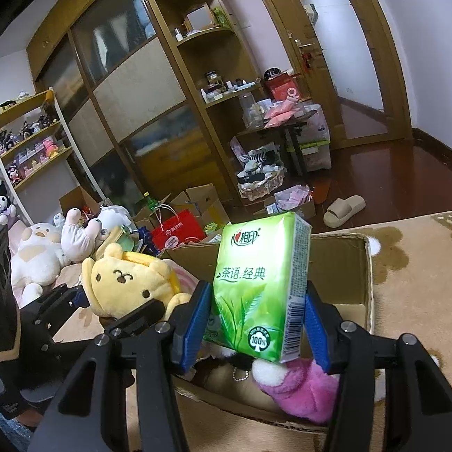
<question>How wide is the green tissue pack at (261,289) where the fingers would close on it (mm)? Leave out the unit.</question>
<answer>50</answer>
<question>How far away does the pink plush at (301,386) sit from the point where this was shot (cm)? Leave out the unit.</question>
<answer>9.0</answer>
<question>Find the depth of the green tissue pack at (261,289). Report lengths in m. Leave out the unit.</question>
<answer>0.097</answer>
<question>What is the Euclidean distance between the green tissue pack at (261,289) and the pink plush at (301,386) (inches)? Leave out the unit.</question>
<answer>2.4</answer>
